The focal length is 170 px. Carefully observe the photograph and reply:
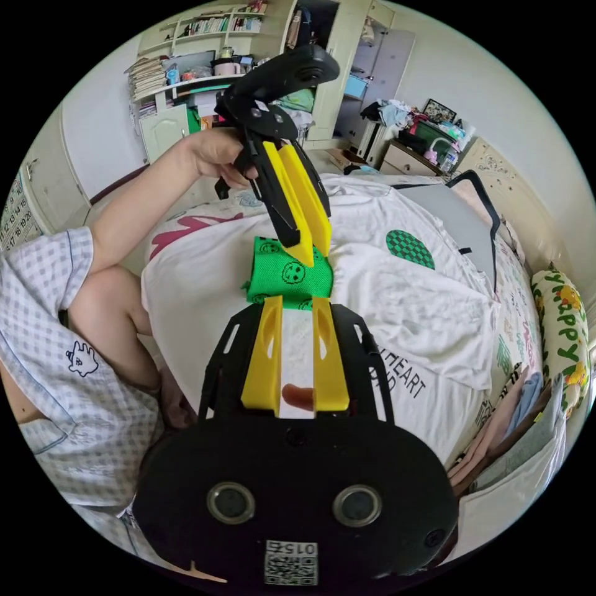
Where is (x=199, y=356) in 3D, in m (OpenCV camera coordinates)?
(-0.117, 0.065, 0.182)

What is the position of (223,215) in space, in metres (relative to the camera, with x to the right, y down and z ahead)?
(-0.143, -0.161, 0.294)

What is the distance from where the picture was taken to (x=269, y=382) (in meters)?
0.065

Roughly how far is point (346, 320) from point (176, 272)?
0.248 metres

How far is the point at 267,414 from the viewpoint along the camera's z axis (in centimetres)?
5.7

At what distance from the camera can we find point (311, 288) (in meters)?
0.202

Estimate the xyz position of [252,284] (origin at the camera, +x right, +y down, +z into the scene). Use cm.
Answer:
(-4.9, -1.7, 17.8)

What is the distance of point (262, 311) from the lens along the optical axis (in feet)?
0.333

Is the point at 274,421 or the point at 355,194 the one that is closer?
the point at 274,421

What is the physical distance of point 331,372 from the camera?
6.9 cm

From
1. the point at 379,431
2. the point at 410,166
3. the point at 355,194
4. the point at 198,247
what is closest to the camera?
the point at 379,431

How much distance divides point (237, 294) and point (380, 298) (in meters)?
0.203

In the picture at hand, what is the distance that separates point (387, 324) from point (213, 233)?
0.303 metres

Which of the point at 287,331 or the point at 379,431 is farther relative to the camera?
the point at 287,331

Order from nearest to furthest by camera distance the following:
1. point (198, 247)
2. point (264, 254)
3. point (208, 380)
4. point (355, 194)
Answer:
point (208, 380) < point (264, 254) < point (198, 247) < point (355, 194)

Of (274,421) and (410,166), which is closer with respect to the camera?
(274,421)

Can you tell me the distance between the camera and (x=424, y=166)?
1028 mm

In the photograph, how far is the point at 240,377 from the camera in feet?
0.219

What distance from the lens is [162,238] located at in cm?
24.9

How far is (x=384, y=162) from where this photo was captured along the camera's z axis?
4.308ft

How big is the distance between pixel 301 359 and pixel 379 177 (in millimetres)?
767

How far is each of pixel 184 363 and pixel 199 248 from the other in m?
0.170

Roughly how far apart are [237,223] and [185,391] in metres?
0.272
